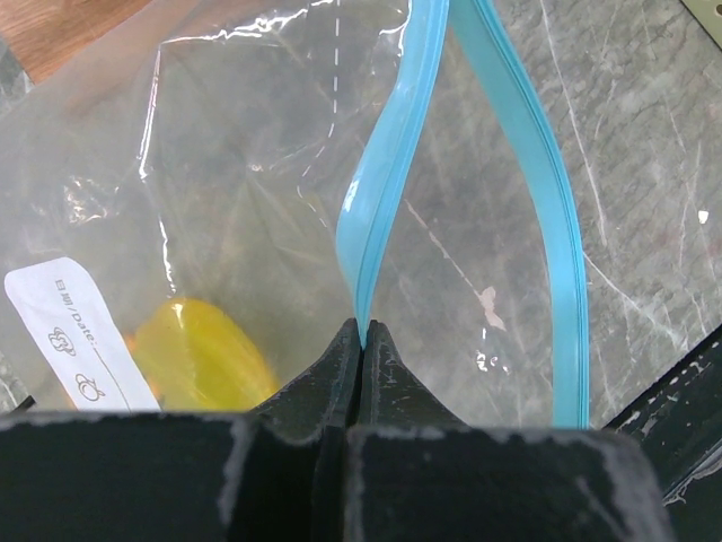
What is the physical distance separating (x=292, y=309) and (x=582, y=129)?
0.241 meters

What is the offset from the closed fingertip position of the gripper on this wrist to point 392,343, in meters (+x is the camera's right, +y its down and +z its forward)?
(0.005, 0.000, -0.028)

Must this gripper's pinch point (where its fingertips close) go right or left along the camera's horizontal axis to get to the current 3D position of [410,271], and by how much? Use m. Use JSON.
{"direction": "right", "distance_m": 0.031}

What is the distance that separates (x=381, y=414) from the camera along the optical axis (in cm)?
7.8

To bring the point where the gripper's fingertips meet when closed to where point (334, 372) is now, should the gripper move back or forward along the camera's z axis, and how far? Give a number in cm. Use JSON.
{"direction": "back", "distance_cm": 4.9}

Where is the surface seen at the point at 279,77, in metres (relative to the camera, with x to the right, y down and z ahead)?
(-0.054, -0.129, 0.327)

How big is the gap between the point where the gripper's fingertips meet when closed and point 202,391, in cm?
16.2

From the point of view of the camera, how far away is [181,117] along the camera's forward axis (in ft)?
1.061

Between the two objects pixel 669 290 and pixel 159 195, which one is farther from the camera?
pixel 669 290

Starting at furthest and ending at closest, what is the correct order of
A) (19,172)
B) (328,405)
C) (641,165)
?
1. (641,165)
2. (19,172)
3. (328,405)

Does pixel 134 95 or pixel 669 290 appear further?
pixel 669 290

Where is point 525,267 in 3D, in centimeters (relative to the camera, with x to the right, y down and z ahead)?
(11.6, -0.3, 33.7)

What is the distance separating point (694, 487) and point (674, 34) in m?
0.333

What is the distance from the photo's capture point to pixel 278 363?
0.326m

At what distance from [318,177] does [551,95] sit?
17.5cm

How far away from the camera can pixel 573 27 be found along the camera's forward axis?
1.114 feet

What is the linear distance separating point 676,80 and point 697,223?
0.106m

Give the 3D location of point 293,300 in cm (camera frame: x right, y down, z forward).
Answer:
(-4.4, 2.0, 32.7)

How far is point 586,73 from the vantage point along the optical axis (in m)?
0.340

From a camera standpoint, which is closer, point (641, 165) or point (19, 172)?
point (19, 172)

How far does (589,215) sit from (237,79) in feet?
0.853

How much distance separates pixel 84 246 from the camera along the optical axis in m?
0.319

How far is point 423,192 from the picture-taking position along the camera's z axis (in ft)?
1.091

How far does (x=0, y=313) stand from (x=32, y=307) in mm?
19

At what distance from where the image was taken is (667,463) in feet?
1.116

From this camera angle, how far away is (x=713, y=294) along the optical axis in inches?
13.58

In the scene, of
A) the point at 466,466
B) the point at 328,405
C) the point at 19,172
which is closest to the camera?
the point at 466,466
